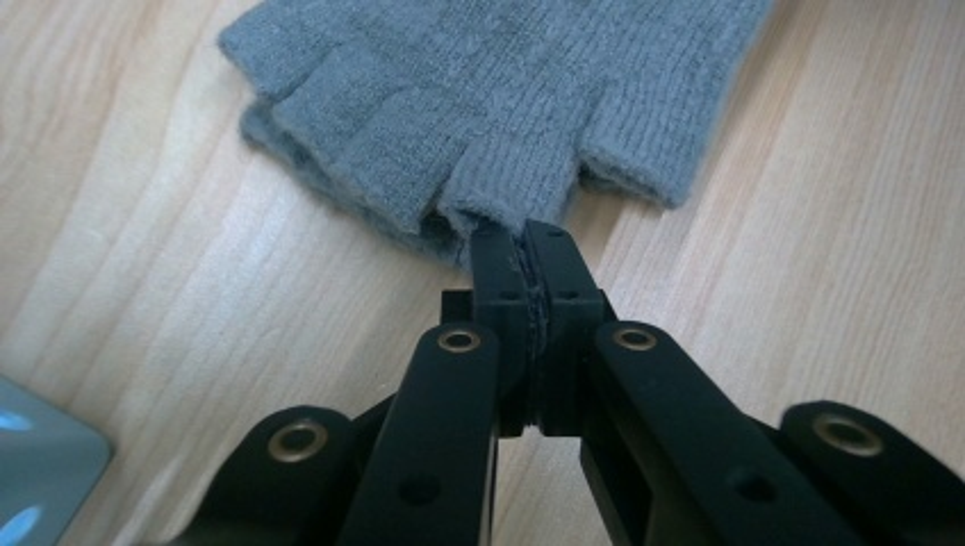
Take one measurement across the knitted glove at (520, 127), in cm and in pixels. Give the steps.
Actual size ≈ 12.6 cm
Endpoints: (244, 127), (711, 127)
Apparent size = 711 − 244 = 467 px
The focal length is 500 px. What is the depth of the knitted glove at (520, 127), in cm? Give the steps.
Distance = focal length × actual size / apparent size = 500 × 12.6 / 467 = 13.5 cm
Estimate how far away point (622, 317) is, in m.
0.134
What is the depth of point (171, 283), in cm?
12.4
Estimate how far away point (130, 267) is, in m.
0.124
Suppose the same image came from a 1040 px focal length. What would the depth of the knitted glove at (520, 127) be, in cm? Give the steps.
Distance = focal length × actual size / apparent size = 1040 × 12.6 / 467 = 28.1 cm
